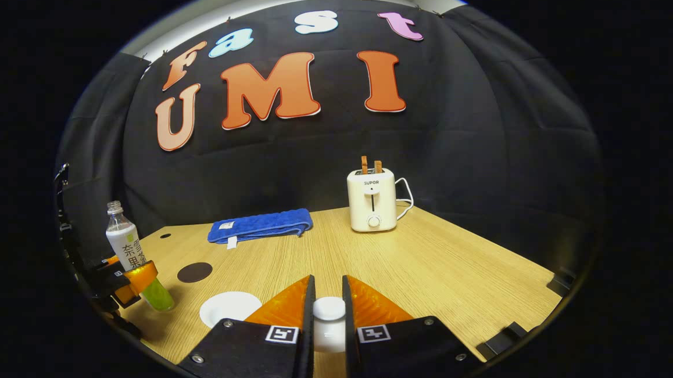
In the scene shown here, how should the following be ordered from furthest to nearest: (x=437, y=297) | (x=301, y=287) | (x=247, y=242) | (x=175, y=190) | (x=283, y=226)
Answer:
1. (x=175, y=190)
2. (x=283, y=226)
3. (x=247, y=242)
4. (x=437, y=297)
5. (x=301, y=287)

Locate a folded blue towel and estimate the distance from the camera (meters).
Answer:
[260,225], 0.601 meters

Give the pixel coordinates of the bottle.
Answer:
[125,243]

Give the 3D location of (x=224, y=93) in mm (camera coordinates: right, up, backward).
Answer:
(-462, 470, -586)

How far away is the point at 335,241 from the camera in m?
0.484

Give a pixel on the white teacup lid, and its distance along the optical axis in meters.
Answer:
[329, 310], 0.097 meters

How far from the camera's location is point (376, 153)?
0.737 meters

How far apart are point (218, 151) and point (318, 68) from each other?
568mm

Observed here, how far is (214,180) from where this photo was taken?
677 millimetres

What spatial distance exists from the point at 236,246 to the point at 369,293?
51.3cm

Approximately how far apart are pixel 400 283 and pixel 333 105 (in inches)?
27.10

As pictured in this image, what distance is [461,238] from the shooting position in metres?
0.363

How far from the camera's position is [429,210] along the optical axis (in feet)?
2.642

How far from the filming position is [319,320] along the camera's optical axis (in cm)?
9.0

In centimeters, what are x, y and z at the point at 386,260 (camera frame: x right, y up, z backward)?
(10.6, -16.5, -34.9)

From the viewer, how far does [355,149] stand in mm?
724

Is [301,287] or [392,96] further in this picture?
[392,96]

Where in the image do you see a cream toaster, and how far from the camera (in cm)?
(371,205), 49.5 cm

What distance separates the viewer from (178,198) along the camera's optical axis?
65.9 centimetres

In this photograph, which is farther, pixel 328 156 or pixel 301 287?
pixel 328 156

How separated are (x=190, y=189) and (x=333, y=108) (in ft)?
2.454

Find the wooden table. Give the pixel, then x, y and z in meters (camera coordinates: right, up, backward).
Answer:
(446,272), at (0.199, -0.164, -0.258)

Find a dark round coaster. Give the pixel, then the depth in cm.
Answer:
(194, 272), 31.3 cm
